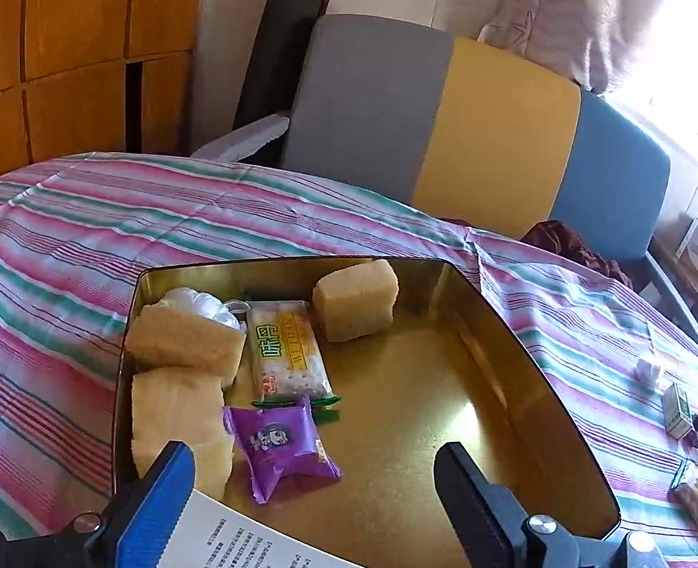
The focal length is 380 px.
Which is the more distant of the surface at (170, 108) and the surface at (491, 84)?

the surface at (170, 108)

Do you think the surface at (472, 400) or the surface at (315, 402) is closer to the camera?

the surface at (315, 402)

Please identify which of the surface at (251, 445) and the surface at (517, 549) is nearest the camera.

the surface at (517, 549)

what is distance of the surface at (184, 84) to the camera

roughly 1178 mm

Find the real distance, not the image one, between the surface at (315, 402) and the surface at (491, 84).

roughly 976 mm

